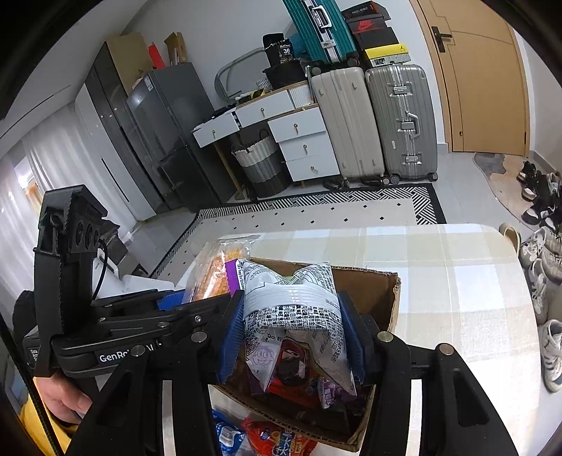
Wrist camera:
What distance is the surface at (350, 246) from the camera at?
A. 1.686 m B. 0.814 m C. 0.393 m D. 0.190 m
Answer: C.
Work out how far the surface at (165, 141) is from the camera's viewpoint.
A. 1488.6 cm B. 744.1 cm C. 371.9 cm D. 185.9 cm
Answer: D.
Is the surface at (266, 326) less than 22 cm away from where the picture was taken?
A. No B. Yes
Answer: B.
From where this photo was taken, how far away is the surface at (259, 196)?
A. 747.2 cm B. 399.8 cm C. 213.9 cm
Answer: C.
